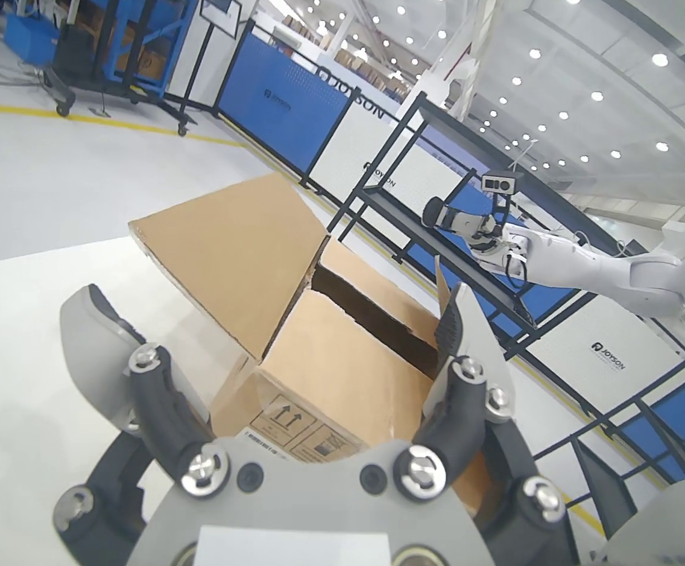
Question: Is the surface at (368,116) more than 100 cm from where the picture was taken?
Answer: yes

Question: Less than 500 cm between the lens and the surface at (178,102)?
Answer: yes

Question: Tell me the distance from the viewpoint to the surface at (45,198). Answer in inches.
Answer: Close to 42.0 in.

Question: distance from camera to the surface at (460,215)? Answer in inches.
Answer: The depth is 22.8 in.

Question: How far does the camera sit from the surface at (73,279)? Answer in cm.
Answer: 30.2 cm.

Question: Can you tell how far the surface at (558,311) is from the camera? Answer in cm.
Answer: 304.9 cm, roughly.

